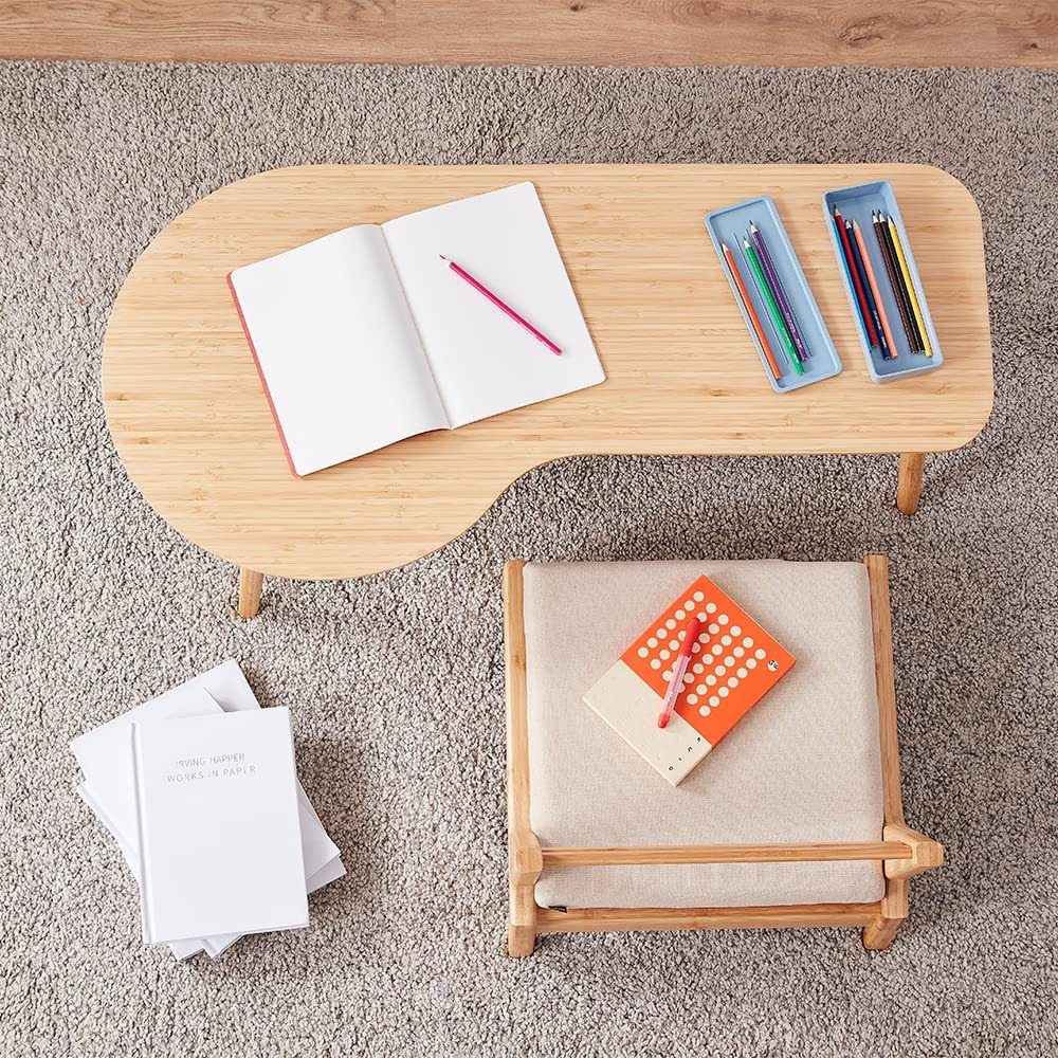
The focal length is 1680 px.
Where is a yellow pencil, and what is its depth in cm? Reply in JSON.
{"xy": [910, 287], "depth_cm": 194.1}
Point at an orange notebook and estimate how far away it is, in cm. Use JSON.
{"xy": [705, 687], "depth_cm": 197.8}
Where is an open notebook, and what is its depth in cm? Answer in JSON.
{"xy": [413, 326], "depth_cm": 191.7}
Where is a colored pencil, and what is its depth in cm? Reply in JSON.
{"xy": [895, 280], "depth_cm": 194.7}
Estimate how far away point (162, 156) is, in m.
2.518
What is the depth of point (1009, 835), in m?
2.341
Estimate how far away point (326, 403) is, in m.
1.883
